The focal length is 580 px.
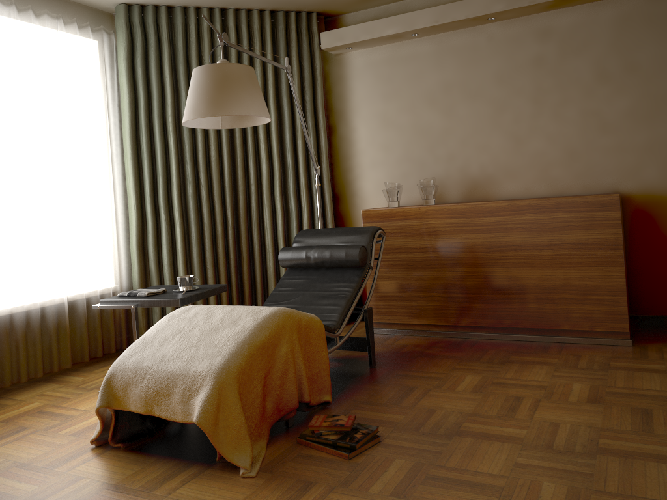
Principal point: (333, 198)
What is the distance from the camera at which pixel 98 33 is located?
159 inches

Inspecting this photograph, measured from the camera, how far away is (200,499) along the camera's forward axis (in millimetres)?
1939

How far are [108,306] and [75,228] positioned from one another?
2.88 ft

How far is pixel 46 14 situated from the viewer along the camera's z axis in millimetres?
3677

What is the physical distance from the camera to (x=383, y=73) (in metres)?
4.51

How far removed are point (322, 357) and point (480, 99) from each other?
2334mm

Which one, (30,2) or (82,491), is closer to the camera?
(82,491)

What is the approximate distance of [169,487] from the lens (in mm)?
2038

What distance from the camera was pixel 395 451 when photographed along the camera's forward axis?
2197 millimetres

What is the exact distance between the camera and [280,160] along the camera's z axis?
14.5ft

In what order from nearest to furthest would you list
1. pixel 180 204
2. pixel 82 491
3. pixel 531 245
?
pixel 82 491, pixel 531 245, pixel 180 204

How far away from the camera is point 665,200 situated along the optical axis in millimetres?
3648

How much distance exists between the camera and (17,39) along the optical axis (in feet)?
11.4

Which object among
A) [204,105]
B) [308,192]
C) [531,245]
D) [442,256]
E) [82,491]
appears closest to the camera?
[82,491]

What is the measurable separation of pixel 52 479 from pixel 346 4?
3588mm

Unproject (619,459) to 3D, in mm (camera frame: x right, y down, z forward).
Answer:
(998, 913, 2006)

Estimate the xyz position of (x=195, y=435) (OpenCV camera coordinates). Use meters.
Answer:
(-0.60, 1.03, 2.49)

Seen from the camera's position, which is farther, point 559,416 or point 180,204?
point 180,204

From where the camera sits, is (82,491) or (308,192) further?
(308,192)

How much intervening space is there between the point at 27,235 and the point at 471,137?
3025 mm

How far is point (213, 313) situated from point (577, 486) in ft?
5.19

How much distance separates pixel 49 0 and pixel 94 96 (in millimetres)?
665

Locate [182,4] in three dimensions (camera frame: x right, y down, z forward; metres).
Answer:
(-1.10, -1.41, 4.17)
